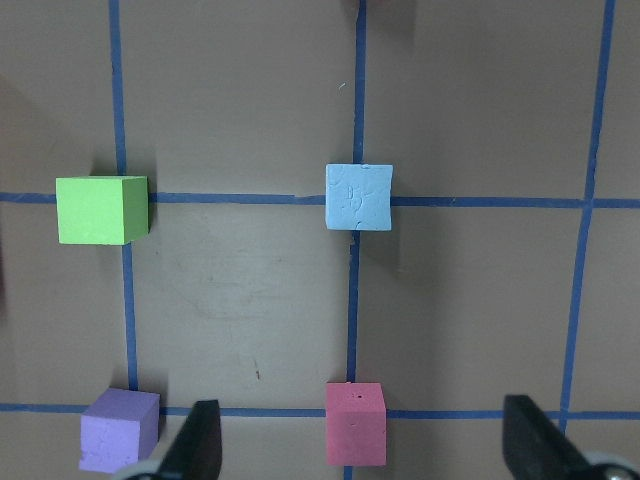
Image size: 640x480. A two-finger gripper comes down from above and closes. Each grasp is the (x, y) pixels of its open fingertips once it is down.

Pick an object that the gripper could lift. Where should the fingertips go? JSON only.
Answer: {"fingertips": [[316, 195], [397, 195]]}

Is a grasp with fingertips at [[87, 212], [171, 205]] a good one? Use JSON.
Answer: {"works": false, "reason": "finger_hits_object"}

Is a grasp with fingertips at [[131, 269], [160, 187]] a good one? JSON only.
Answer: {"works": false, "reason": "slips"}

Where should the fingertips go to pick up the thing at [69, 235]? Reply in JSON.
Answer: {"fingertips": [[75, 171], [138, 244]]}

